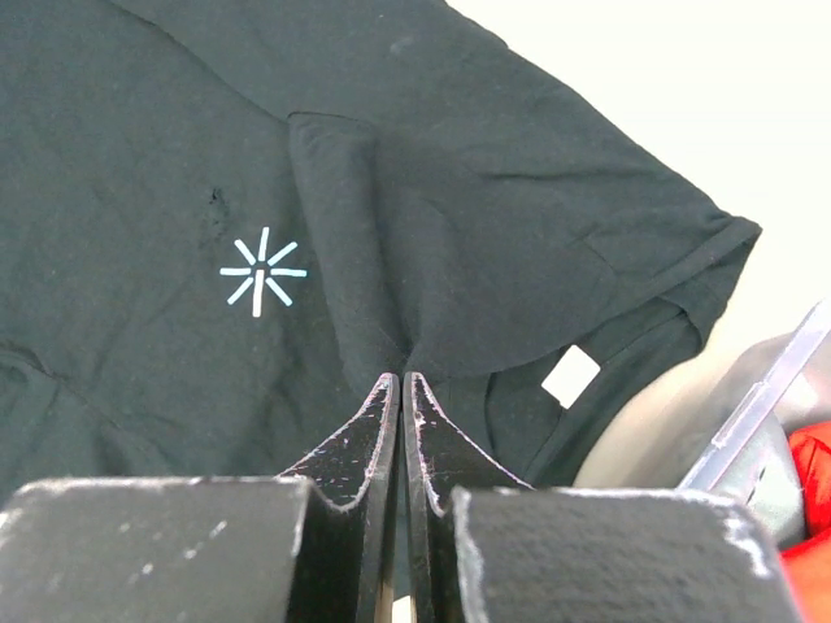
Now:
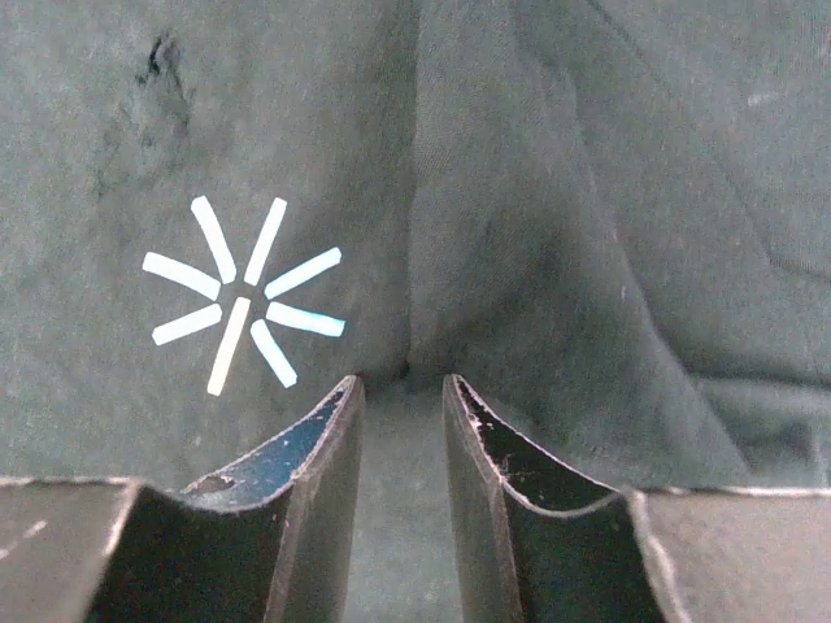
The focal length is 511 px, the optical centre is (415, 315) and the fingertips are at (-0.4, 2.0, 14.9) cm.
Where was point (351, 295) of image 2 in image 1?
[306, 258]
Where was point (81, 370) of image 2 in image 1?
[202, 328]
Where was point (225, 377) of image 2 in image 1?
[260, 307]
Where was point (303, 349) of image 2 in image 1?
[290, 285]
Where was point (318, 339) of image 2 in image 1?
[296, 279]
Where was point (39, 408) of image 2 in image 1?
[185, 353]
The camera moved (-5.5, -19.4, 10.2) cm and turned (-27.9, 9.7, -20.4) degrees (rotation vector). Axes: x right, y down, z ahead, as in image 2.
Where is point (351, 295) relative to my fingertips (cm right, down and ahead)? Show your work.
Same point in image 1: (306, 258)
Lens distortion: small
With the camera's turn undone = (306, 258) rotated by (27.9, -9.7, 20.4) degrees = (263, -108)
Disparity in y = -108 - 295 = -403 px
Pixels from centre = -108 - 315 = -423 px
Depth = (focal length * move down - pixels from centre * move ahead) / disparity = (511 * (-19.4) - (-423) * 10.2) / (-403) = (-9913.4 - (-4314.6)) / (-403) = -5598.8 / (-403) = 13.9 cm
Right of the camera = (x - centre x) * depth / focal length = (351 - 415) * 13.9 / 511 = -1.7 cm
Down from the camera = (y - centre y) * depth / focal length = (295 - 315) * 13.9 / 511 = -0.5 cm
From the fingertips = (right, down, depth) - fingertips = (-1.7, -0.5, 13.9) - (-0.4, 2.0, 14.9) = (-1.3, -2.5, -1.0) cm
Would closing now pinch that exact spot? no
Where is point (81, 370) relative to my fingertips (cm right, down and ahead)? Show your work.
Same point in image 1: (202, 328)
Lens distortion: small
With the camera's turn undone = (202, 328) rotated by (27.9, -9.7, 20.4) degrees = (108, -68)
Disparity in y = -68 - 370 = -438 px
Pixels from centre = -68 - 315 = -383 px
Depth = (focal length * move down - pixels from centre * move ahead) / disparity = (511 * (-19.4) - (-383) * 10.2) / (-438) = (-9913.4 - (-3906.6)) / (-438) = -6006.8 / (-438) = 13.7 cm
Right of the camera = (x - centre x) * depth / focal length = (81 - 415) * 13.7 / 511 = -9.0 cm
Down from the camera = (y - centre y) * depth / focal length = (370 - 315) * 13.7 / 511 = 1.5 cm
From the fingertips = (right, down, depth) - fingertips = (-9.0, 1.5, 13.7) - (-0.4, 2.0, 14.9) = (-8.6, -0.5, -1.2) cm
Would closing now pinch that exact spot? no
